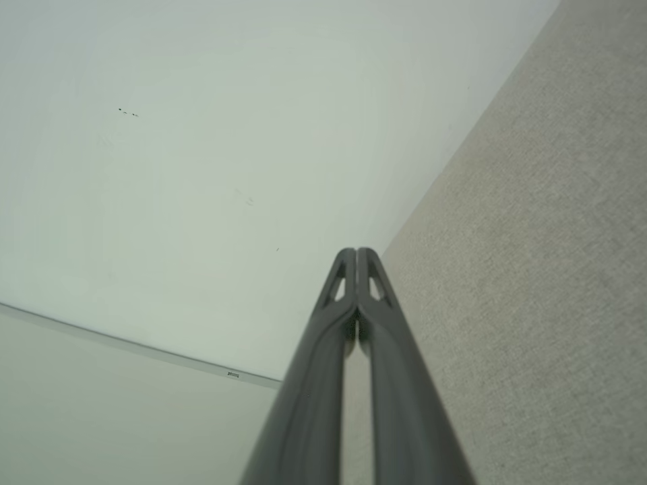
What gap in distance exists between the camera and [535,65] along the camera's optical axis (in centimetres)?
28.3

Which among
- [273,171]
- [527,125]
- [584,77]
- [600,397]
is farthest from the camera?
[273,171]

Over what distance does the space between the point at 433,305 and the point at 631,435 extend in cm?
18.1

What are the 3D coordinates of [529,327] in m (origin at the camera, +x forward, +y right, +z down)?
(0.191, 0.127, 0.052)

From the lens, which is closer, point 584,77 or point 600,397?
point 600,397

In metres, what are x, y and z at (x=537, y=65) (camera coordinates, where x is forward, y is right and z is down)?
(0.281, 0.198, -0.165)

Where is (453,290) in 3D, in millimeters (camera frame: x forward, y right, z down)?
(279, 114, 42)

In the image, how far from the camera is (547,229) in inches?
7.93

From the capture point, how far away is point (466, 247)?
0.924 ft

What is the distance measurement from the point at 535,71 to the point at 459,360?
265 mm

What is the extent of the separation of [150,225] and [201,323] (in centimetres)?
35.2

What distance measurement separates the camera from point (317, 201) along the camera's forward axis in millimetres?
684

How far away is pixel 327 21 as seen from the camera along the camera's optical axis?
48.8 cm

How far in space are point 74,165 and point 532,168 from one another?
0.837 metres

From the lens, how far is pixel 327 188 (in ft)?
2.172

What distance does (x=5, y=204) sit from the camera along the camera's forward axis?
808mm

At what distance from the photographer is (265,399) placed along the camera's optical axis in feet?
3.635

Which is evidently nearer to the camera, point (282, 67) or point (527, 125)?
point (527, 125)

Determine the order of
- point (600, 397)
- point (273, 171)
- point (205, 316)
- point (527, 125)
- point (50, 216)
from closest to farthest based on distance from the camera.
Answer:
point (600, 397), point (527, 125), point (273, 171), point (50, 216), point (205, 316)

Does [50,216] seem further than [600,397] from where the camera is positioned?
Yes

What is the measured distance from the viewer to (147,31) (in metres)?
0.539

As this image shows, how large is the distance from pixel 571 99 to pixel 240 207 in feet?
2.022

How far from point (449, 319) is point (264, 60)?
49.1 cm
